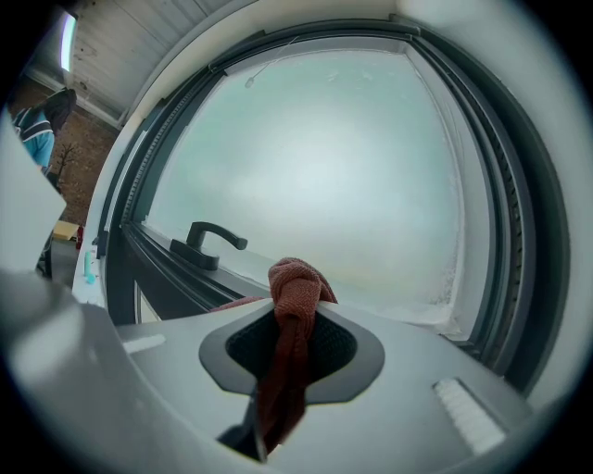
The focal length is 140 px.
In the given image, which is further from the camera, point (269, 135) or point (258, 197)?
point (269, 135)

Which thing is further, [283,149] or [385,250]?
[283,149]

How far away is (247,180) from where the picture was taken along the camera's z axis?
0.223m

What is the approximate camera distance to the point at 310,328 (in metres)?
0.078

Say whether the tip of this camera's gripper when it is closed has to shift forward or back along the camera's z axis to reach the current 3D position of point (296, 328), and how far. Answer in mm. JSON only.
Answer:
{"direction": "back", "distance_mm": 29}

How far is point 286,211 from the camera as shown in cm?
19.2

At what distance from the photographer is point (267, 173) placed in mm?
215

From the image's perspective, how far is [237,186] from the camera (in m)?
0.228

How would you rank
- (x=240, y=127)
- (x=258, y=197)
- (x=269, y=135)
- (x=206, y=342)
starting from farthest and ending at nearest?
(x=240, y=127) → (x=269, y=135) → (x=258, y=197) → (x=206, y=342)

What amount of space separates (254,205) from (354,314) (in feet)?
0.632

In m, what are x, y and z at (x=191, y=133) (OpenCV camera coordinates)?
(-0.362, -0.345, 0.354)

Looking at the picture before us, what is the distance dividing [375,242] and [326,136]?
17.9cm

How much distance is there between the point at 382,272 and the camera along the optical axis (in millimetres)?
145

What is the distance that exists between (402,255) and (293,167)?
0.193 metres

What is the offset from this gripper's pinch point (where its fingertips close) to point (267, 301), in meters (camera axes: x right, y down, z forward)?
(-0.014, -0.003, -0.011)

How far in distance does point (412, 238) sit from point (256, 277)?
210 millimetres

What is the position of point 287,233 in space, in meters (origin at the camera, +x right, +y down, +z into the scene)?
(-0.011, 0.001, 0.186)

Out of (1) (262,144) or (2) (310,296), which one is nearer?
(2) (310,296)

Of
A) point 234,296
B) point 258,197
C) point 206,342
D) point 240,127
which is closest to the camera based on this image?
point 206,342

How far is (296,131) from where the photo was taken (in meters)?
0.216

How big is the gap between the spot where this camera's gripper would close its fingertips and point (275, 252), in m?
0.086

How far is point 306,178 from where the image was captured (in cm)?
19.3

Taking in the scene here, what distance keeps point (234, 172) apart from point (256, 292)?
212 millimetres

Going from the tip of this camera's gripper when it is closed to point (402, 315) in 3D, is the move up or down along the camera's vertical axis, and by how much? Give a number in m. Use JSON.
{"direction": "down", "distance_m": 0.044}

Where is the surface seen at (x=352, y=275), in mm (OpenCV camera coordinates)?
(66, 50, 155)

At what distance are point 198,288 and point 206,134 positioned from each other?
418 millimetres

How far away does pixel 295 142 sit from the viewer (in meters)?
0.212
